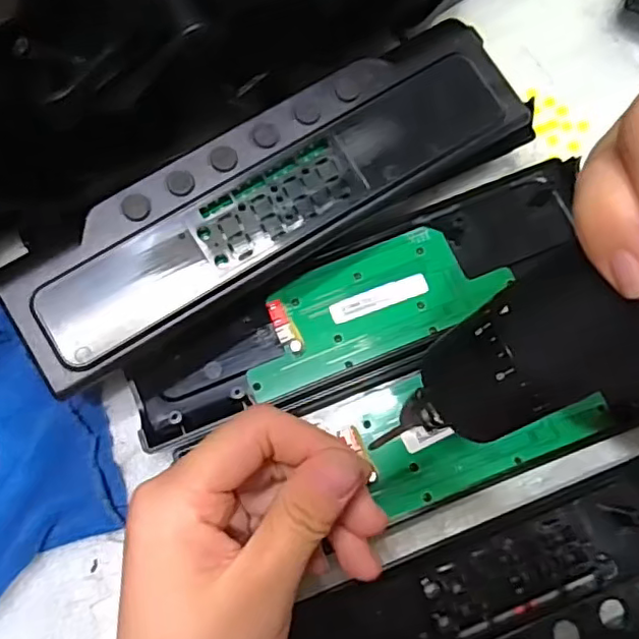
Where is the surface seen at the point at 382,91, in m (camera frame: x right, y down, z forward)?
(0.028, -0.104, 0.274)

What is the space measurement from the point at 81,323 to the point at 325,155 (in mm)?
127

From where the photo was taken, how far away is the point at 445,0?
321 mm

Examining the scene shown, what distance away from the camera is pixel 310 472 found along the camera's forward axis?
0.19 m

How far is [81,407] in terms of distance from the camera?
0.29 meters

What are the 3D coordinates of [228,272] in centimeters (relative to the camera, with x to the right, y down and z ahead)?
(-3.9, -2.0, 25.5)

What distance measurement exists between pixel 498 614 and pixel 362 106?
0.23m

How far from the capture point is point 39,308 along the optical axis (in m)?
0.24

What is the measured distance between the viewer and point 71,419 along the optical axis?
0.28 meters

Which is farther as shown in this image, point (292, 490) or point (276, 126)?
point (276, 126)

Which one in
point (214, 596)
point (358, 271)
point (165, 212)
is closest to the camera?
point (214, 596)

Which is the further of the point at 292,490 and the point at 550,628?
the point at 550,628

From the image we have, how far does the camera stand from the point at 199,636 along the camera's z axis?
0.18m

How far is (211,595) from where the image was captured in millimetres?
181

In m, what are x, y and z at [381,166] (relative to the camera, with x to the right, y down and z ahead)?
(0.027, -0.068, 0.268)

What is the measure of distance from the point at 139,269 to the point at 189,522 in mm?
113

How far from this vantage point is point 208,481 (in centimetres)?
18.5

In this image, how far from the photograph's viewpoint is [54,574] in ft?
0.92

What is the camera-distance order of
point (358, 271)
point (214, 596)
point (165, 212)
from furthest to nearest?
point (358, 271) → point (165, 212) → point (214, 596)

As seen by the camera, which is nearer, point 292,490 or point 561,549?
point 292,490

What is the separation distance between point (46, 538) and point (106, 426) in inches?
2.19

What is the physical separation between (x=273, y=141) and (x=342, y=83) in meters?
0.04

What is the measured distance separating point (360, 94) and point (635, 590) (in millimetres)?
250
